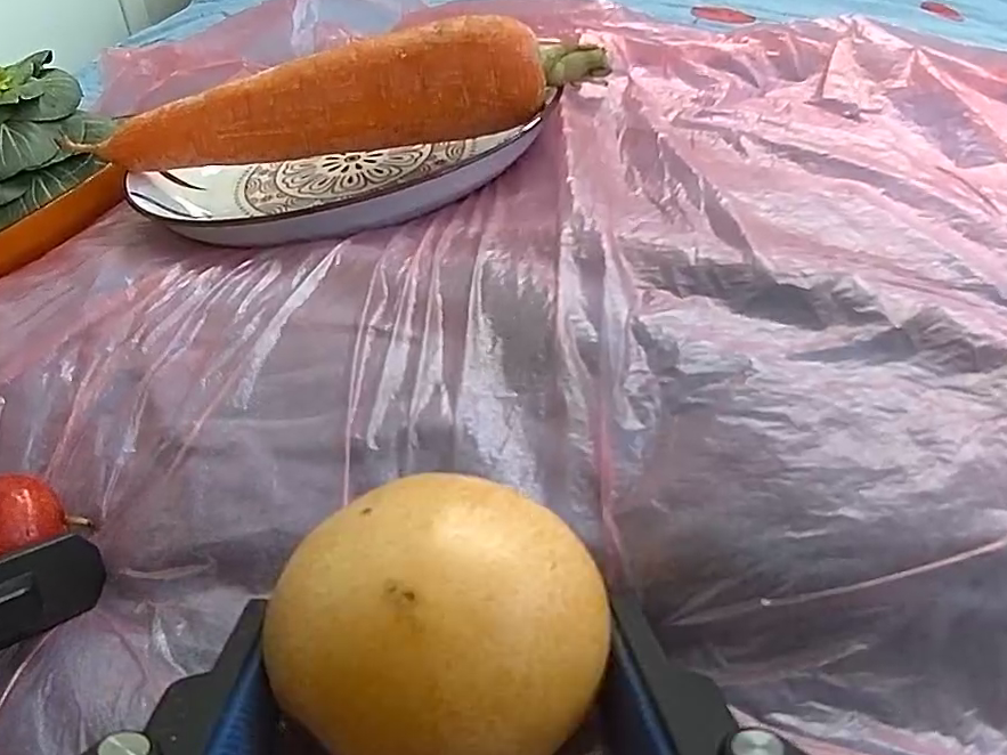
(1) What does the large yellow round fruit measure across?
Solution: ~0.047 m.
(2) What is the distance between the camera and the large yellow round fruit?
Solution: ~0.087 m.
